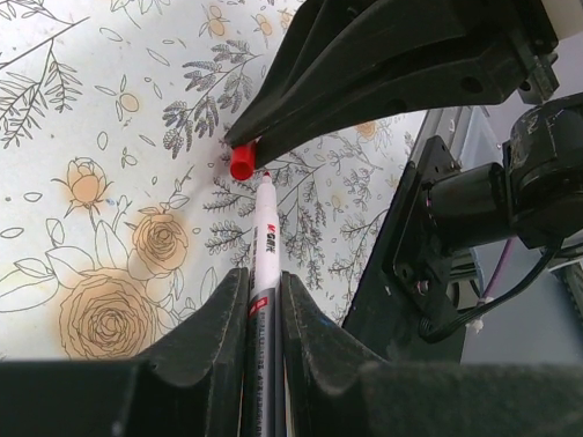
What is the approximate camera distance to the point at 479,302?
423 mm

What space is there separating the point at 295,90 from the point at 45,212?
10.8cm

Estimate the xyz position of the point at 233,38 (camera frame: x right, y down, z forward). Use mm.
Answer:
(-35, -107, 270)

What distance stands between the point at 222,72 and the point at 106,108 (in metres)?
0.08

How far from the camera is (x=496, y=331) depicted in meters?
0.44

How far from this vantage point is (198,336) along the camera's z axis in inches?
3.47

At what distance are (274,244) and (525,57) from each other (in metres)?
0.10

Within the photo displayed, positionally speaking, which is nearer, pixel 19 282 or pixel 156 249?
pixel 19 282

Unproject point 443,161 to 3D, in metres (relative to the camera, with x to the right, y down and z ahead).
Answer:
(0.148, -0.055, 0.449)

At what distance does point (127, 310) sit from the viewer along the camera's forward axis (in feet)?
0.57

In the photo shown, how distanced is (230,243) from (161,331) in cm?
5.8

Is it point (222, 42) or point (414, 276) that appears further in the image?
point (414, 276)

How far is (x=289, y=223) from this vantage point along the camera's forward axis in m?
0.26

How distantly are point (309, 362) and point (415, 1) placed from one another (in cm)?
12.0

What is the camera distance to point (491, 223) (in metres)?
0.35

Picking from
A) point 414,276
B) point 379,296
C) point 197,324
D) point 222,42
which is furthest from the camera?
point 414,276

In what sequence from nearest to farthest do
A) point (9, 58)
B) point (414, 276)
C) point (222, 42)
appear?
point (9, 58) → point (222, 42) → point (414, 276)

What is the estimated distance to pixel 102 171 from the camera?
0.18 meters

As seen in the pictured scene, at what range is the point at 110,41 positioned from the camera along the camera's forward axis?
20.3cm

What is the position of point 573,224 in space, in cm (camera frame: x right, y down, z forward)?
(18.7, 0.4, 30.8)

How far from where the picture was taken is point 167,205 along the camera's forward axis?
20.1 cm

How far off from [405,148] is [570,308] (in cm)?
45.0

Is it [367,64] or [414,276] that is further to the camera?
[414,276]
